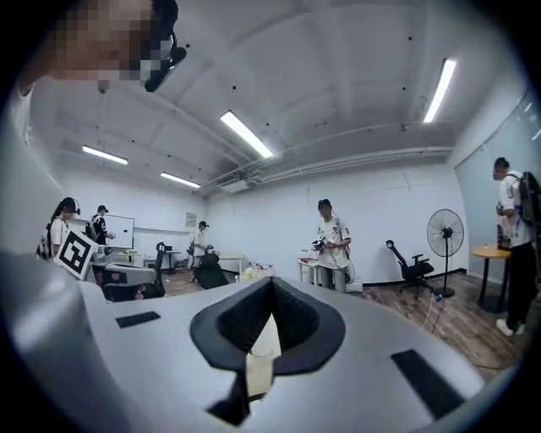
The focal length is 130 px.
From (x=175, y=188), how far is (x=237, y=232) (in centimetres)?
307.5

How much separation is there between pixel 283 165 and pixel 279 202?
44.32 inches

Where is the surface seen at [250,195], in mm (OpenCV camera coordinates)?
(-743, -668, 4208)

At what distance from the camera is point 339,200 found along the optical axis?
9.237ft

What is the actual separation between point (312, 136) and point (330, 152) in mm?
640

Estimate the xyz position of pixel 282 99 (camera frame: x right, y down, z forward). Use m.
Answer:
(0.196, -2.287, 1.983)

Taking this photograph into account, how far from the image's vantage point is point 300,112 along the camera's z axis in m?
2.301

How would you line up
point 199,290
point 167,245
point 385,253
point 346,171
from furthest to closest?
point 167,245
point 346,171
point 199,290
point 385,253

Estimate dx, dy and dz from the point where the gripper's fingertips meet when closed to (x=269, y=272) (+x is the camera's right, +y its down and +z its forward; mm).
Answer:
(-81, 1369, 2901)

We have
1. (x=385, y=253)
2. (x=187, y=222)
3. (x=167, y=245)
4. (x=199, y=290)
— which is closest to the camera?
(x=385, y=253)

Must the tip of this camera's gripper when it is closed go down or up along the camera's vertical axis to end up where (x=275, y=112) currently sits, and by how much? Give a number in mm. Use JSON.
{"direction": "up", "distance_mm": 2251}

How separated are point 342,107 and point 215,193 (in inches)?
210.57

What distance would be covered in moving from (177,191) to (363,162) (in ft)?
19.759

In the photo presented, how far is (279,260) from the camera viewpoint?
10.795ft

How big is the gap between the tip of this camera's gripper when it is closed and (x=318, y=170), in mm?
3093

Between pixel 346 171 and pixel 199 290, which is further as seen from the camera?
pixel 346 171

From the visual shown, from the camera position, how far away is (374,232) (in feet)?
7.598

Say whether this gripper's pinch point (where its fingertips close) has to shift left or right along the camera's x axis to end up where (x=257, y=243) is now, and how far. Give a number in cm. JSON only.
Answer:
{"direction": "left", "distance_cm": 45.0}

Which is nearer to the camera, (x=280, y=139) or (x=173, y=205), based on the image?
(x=280, y=139)

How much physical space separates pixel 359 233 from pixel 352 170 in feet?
5.072

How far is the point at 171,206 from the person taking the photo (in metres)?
4.002

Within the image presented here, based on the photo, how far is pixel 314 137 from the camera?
118.24 inches

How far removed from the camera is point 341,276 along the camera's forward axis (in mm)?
1472

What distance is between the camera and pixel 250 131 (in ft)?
5.860

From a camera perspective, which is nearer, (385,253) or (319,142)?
(385,253)

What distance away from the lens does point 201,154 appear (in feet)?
10.268

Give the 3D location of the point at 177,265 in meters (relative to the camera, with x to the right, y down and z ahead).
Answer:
(-3.526, 1.858, 3.866)
